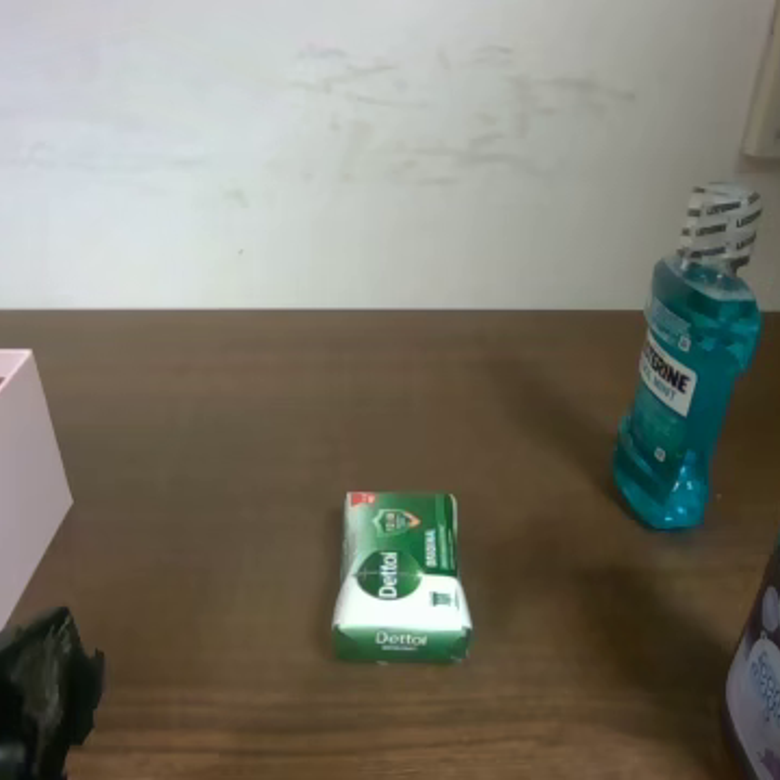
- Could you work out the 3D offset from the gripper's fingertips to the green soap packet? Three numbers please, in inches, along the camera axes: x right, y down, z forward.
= (-0.3, 2.4, 7.5)
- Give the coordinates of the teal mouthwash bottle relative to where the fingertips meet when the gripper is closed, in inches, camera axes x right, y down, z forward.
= (5.2, -2.8, 9.2)
